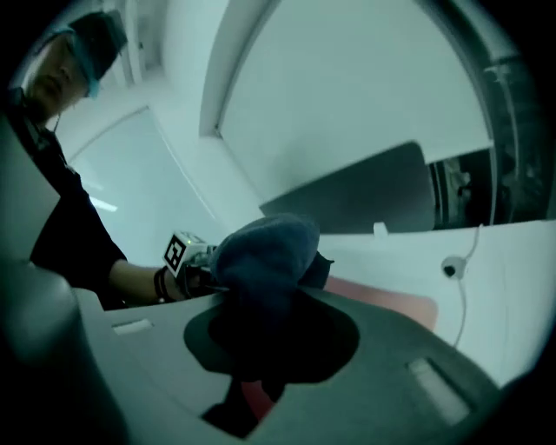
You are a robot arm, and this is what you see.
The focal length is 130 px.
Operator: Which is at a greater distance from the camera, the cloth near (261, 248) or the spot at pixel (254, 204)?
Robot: The spot at pixel (254, 204) lies farther out.
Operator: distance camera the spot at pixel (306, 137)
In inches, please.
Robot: Depth: 22.8 inches.
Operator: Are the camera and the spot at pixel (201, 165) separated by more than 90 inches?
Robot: no
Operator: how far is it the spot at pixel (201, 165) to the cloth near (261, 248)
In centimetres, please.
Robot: Just about 113.2 centimetres.
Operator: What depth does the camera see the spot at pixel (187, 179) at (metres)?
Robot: Somewhere near 0.879 metres.
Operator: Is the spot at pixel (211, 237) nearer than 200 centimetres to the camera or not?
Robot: yes
